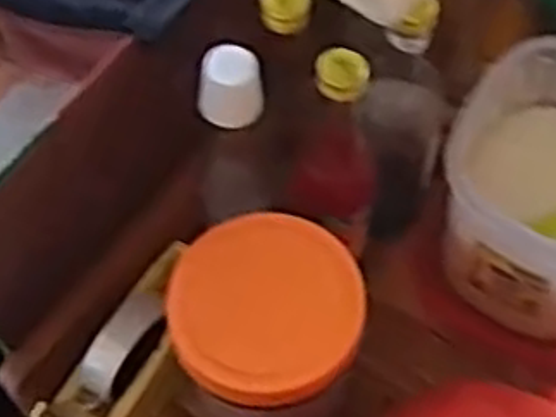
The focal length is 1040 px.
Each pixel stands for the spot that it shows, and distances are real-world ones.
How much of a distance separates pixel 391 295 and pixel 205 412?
0.184 meters

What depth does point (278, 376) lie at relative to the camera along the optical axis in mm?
647

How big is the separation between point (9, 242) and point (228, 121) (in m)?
0.156

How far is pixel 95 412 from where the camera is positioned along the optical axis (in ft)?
2.473

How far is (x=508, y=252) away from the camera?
0.735 meters

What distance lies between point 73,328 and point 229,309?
0.513ft

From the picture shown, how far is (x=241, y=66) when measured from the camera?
63.6cm

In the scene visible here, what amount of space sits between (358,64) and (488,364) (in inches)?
13.15

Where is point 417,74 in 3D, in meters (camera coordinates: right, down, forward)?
(0.098, -0.094, 0.723)

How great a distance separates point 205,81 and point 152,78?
78mm

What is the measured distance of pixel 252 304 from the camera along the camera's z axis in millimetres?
656

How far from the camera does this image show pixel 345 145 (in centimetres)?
69.1

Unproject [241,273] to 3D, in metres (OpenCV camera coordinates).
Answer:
(-0.022, 0.041, 0.662)

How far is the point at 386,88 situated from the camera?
72.1cm

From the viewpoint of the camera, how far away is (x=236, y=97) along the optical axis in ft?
2.121

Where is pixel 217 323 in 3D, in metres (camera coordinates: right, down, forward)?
(-0.037, 0.071, 0.651)

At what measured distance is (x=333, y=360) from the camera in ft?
2.146
